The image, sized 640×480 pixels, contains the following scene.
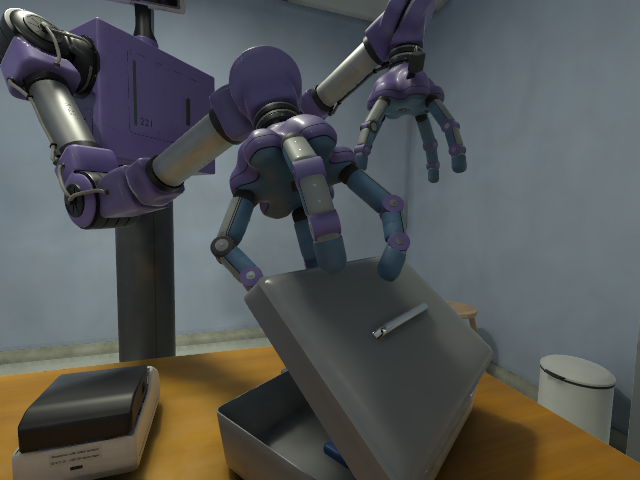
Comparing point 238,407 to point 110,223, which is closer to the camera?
point 238,407

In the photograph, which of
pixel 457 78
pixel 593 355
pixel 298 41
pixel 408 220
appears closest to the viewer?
pixel 593 355

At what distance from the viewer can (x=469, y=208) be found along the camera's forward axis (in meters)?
2.17

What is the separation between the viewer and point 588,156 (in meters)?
1.47

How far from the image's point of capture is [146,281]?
2.854 feet

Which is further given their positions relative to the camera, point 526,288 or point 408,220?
point 408,220

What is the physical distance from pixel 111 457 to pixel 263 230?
2242 mm

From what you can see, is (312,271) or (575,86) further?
(575,86)

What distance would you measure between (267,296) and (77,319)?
253.4 cm

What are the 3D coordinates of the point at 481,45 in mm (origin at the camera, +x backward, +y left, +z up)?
(-2060, -1055, 1270)

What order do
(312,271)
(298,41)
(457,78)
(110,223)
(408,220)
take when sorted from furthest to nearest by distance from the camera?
1. (408,220)
2. (298,41)
3. (457,78)
4. (110,223)
5. (312,271)

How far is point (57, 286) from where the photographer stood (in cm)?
208.3

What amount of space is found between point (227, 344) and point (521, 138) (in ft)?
7.79

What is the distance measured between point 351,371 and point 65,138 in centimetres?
67.2

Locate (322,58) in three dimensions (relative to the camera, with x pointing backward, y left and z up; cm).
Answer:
(-251.2, -2.0, 144.5)

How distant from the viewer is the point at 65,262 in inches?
82.13

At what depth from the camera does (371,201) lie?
0.32 meters

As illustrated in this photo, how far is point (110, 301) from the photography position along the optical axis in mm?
2185

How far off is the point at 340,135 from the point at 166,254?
2.02 metres

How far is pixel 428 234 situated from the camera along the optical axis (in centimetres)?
258.7

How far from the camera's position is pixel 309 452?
0.980 ft

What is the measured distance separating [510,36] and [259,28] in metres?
1.69

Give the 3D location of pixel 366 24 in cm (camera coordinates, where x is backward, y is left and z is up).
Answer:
(-260.3, -38.4, 177.8)
